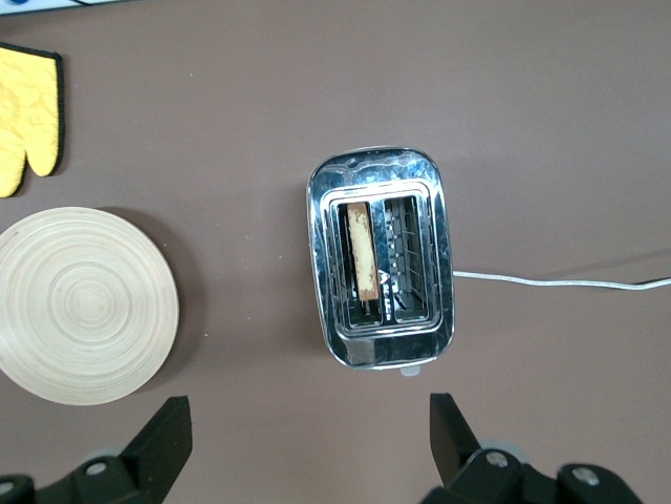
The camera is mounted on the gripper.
(1) To lose sight of the plate at 89,305 as quickly as possible by panning, which way should the camera go, left or right?
Solution: right
(2) If the camera were level and pointing due south, would the plate at 89,305 be toward the east or west?
Solution: east
